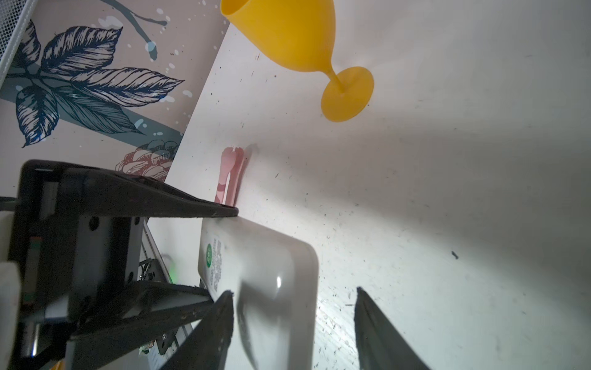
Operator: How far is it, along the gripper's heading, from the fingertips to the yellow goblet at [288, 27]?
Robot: around 0.134 m
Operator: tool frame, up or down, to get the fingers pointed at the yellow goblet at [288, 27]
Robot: up
